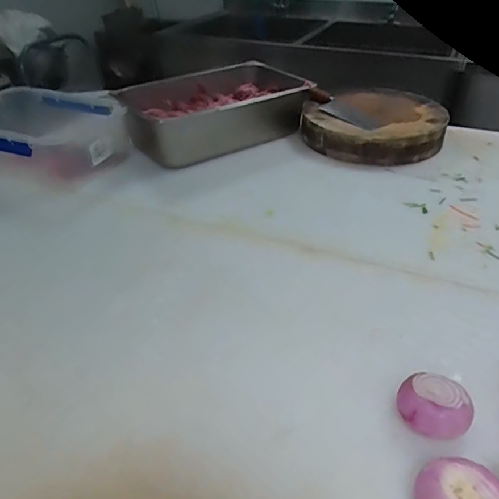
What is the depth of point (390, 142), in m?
1.226
